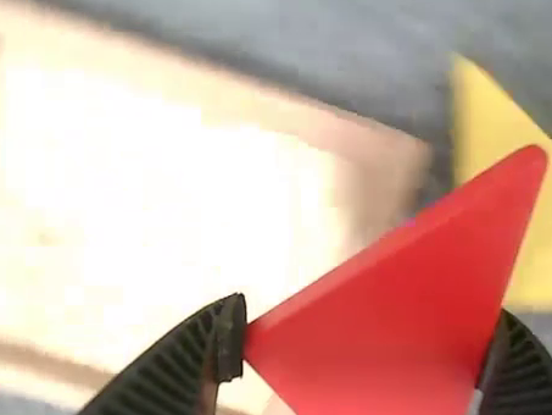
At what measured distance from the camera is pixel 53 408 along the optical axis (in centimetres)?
20.0

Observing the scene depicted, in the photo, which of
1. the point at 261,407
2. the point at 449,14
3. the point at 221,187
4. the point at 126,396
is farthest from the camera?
the point at 261,407

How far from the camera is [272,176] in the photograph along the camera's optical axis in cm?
15.8

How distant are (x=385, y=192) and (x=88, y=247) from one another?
91mm

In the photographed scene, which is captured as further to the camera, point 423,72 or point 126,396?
point 423,72

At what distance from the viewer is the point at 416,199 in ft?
0.526

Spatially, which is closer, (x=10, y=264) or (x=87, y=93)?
(x=87, y=93)

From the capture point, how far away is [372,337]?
0.373 ft

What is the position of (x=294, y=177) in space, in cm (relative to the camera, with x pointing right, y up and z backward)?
(0.5, 0.9, -15.8)

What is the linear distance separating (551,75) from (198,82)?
9.2 cm

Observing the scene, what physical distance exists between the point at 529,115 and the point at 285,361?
94mm

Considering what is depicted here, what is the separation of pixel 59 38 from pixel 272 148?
0.195 ft

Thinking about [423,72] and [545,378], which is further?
[423,72]

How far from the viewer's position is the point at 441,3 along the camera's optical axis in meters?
0.139

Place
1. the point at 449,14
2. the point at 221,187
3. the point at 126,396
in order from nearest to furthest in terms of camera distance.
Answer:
the point at 126,396 → the point at 449,14 → the point at 221,187

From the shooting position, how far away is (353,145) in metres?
0.145

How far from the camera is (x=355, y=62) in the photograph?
0.478ft

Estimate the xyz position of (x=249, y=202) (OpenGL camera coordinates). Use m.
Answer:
(-0.008, 0.002, -0.162)

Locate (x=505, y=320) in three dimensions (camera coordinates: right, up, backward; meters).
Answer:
(0.048, -0.024, -0.115)

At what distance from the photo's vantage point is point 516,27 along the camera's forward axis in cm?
14.0

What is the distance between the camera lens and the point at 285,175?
0.519 feet

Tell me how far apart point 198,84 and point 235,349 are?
69 millimetres
